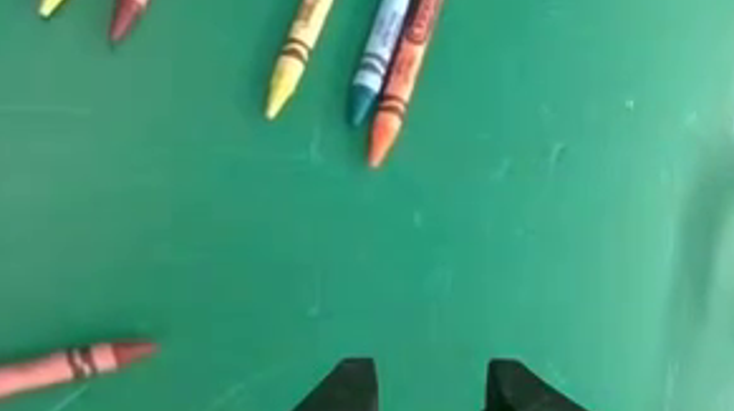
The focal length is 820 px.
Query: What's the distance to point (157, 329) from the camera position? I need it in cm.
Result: Point (157, 329) sits about 23.6 cm away.
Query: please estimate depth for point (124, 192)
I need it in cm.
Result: It's 23.9 cm away.
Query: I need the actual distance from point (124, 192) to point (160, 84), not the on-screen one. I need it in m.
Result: I get 0.035 m.
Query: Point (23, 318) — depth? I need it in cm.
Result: Looks like 22.3 cm.
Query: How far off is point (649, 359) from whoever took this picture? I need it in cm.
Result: 30.0 cm from the camera.
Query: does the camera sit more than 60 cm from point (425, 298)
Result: No
